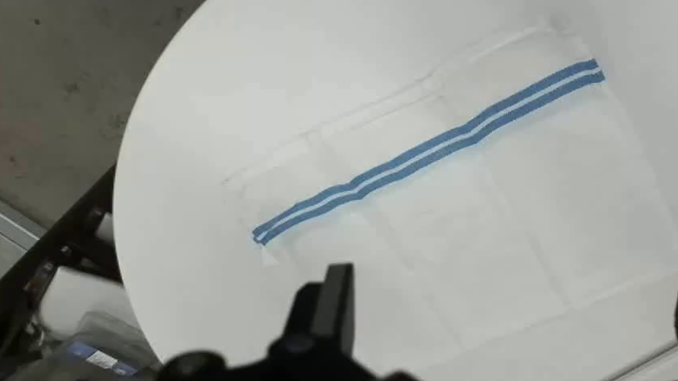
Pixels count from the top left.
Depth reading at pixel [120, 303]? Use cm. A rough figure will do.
approximately 107 cm
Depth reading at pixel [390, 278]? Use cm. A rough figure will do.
approximately 69 cm
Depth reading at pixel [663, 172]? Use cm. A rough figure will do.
approximately 56 cm
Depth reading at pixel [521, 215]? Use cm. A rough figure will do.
approximately 62 cm
